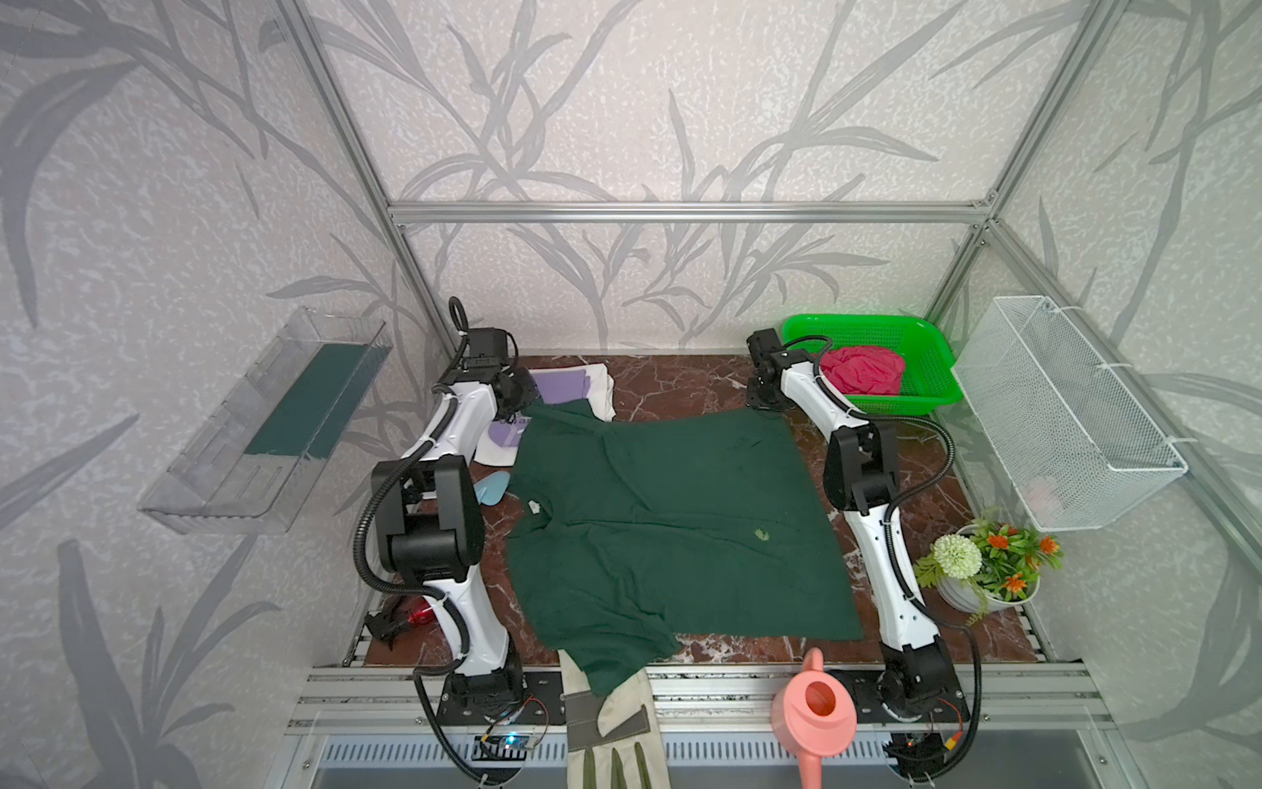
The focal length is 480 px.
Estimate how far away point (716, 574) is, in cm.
88.3
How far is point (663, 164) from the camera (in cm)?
92.6
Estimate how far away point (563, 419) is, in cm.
99.5
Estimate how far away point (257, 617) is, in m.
0.68
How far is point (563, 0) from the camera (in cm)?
73.5
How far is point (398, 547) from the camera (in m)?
0.51
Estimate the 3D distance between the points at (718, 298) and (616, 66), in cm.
52.8
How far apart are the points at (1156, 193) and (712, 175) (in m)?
0.67
